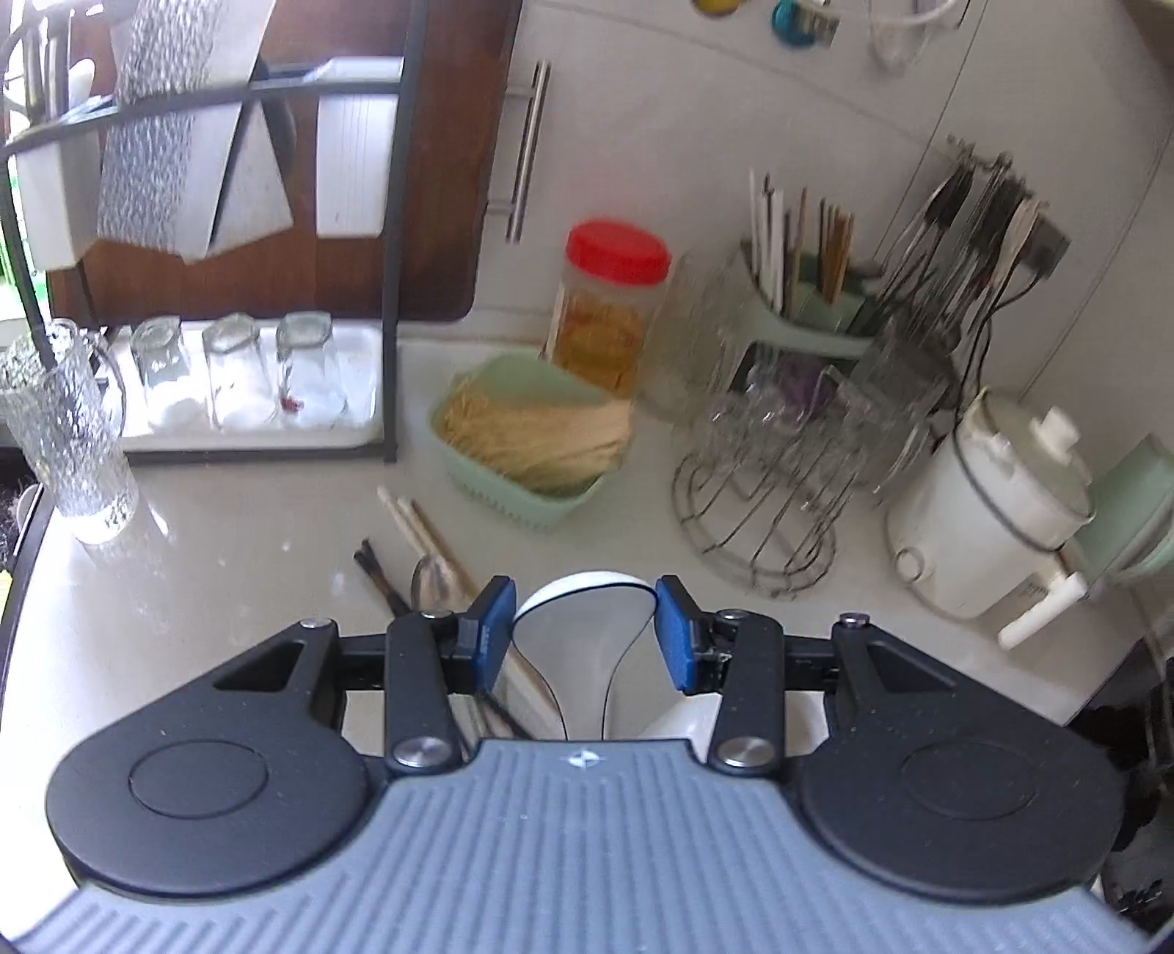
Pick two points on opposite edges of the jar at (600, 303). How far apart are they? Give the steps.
Physical size ≈ 8.6 cm
Endpoints: (559, 293), (651, 317)
Size in pixels = √((651 − 559)² + (317 − 293)²) = 95 px
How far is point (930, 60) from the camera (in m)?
0.379
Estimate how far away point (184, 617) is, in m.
0.296
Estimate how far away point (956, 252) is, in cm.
49.4
